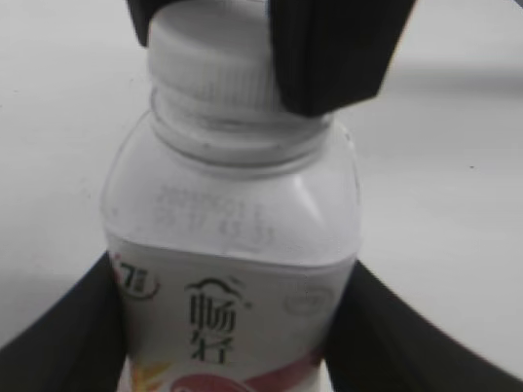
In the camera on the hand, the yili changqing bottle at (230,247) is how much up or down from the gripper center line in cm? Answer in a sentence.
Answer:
In the tool frame, the up-or-down offset from the tool line to the yili changqing bottle at (230,247) is 2.7 cm up.
